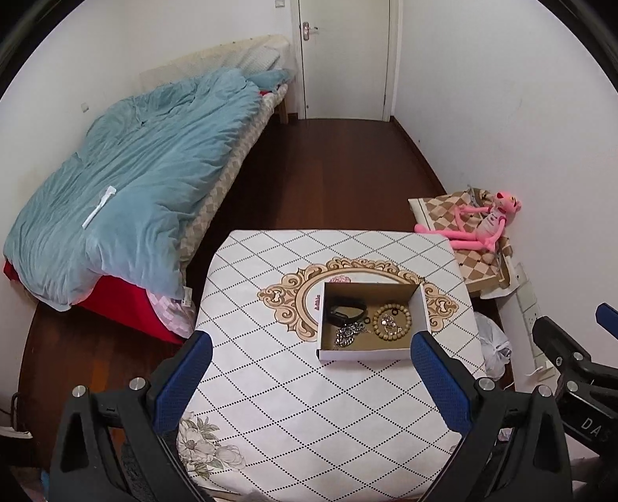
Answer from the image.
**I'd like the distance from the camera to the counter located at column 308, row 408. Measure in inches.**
From where the picture was taken, the counter located at column 308, row 408 is about 13.3 in away.

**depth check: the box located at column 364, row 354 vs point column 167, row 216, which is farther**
Seen from the camera, of the box located at column 364, row 354 and point column 167, row 216 the further one is point column 167, row 216.

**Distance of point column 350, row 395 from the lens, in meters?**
Point column 350, row 395 lies at roughly 0.349 m from the camera.

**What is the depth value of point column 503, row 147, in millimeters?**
Along the camera's viewing axis, point column 503, row 147 is 686 mm out.

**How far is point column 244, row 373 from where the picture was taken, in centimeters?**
Point column 244, row 373 sits 37.8 cm from the camera.

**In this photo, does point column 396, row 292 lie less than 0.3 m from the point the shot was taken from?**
no

